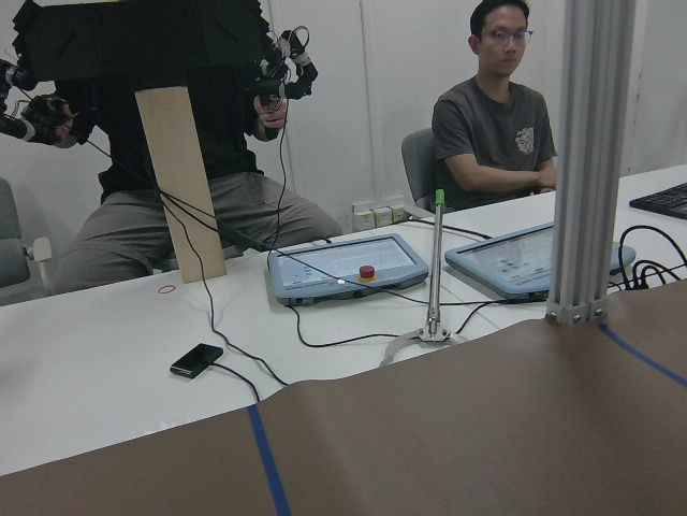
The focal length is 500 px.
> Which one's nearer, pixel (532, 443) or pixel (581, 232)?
pixel (532, 443)
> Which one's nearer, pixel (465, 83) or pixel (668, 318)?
pixel (668, 318)
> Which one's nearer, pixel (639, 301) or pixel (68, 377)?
pixel (639, 301)
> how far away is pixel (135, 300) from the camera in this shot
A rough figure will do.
97 centimetres
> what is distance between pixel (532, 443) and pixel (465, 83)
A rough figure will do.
153 centimetres
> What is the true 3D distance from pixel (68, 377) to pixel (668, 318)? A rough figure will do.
81 centimetres
